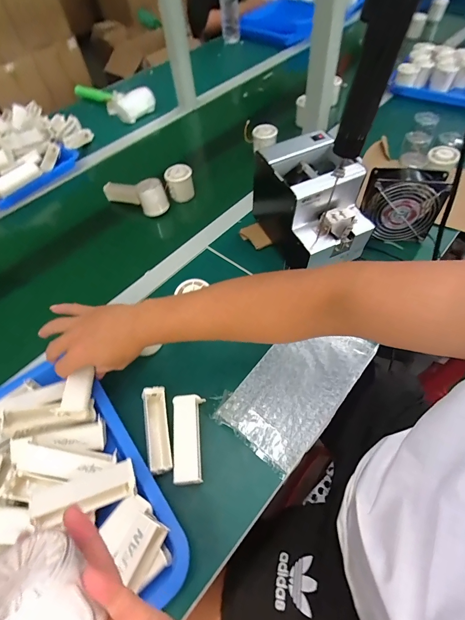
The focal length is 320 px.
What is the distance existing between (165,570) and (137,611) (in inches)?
5.65

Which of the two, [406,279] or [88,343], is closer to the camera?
[406,279]

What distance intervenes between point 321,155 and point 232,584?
70.3 cm

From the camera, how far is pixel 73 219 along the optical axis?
901 millimetres

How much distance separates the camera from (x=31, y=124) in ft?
2.68

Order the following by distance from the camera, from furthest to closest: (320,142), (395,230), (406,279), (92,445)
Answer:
1. (395,230)
2. (320,142)
3. (92,445)
4. (406,279)

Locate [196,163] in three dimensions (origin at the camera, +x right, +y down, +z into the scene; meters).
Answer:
(-0.126, -0.519, 1.119)

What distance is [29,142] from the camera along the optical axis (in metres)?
0.78

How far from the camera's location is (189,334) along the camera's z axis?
36.5 cm

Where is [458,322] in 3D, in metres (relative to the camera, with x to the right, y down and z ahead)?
(0.187, 0.011, 0.262)

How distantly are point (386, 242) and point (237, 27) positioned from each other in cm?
127.9

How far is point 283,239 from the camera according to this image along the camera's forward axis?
0.61m

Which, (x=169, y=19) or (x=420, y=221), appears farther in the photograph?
(x=169, y=19)

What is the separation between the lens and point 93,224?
2.530 ft

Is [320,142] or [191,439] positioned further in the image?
[320,142]

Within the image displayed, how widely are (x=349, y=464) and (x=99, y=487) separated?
471 millimetres

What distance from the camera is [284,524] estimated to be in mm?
579

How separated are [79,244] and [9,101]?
6.179ft

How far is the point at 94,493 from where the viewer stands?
0.34 m

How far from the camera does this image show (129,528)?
331 mm

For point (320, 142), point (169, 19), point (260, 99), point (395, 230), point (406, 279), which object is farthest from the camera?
point (260, 99)

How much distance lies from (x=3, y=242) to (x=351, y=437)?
962mm

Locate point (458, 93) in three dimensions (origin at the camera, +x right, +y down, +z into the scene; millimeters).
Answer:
(647, -618, 901)
